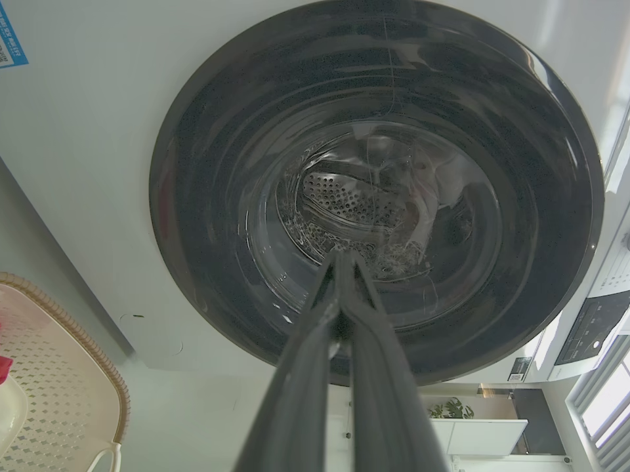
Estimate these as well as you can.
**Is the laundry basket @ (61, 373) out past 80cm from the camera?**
No.

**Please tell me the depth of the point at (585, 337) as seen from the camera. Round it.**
Approximately 39cm.

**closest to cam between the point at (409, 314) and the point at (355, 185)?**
The point at (355, 185).

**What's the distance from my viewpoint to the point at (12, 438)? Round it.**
Approximately 40cm.

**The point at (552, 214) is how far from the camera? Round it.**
Approximately 28cm.

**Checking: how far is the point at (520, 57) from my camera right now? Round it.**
Approximately 21cm.

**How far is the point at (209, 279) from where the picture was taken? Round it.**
Approximately 40cm.

